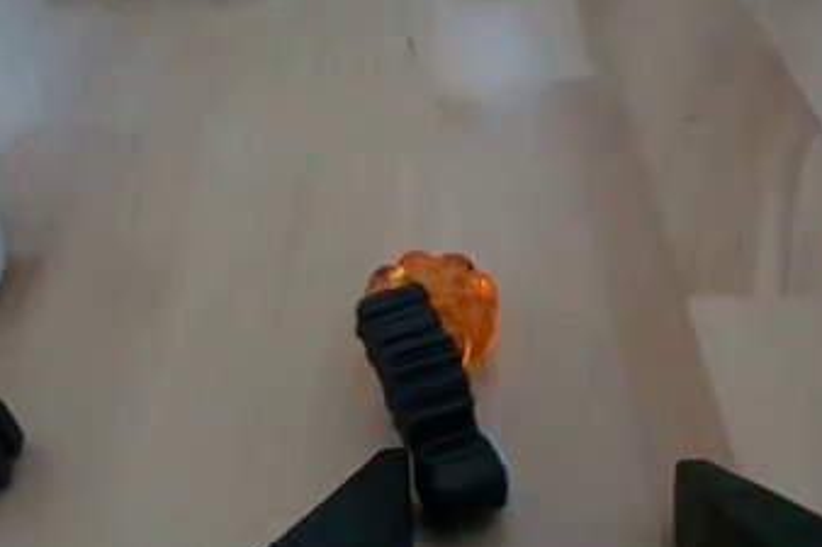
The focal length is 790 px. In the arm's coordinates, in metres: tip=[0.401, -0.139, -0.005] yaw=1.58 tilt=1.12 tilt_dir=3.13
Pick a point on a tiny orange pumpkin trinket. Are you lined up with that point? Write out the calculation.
Tiny orange pumpkin trinket: pixel (460, 288)
Going straight down, the gripper lands at: (579, 501)
Gap right in the image ≈ -0.018 m
Gap up in the image ≈ 0.028 m
Image right, in the arm's axes = (cos(yaw), sin(yaw)) = (cos(1.58), sin(1.58)) = (-0.009, 1.000)
Image up, in the arm's axes = (-sin(yaw), cos(yaw)) = (-1.000, -0.009)
Move = gap right × image right + gap up × image up = -0.018 × (-0.009, 1.000) + 0.028 × (-1.000, -0.009) = (-0.028, -0.018) m
Target = tip + move = (0.401, -0.139) + (-0.028, -0.018) = (0.373, -0.157) m
Length of the move = √((-0.028)² + (-0.018)²) = 0.033 m
Lined up (within 0.02 m)? 0.033 ≥ 0.02, so no
